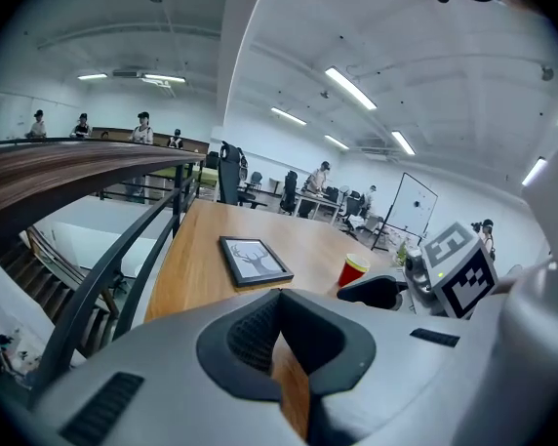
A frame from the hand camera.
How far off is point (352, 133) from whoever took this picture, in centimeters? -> 486.2 cm
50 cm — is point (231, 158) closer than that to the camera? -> no
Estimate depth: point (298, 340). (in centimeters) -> 8.5 cm
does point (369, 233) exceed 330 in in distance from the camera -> no
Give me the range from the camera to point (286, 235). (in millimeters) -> 654 mm
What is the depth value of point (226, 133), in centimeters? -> 462.0 cm
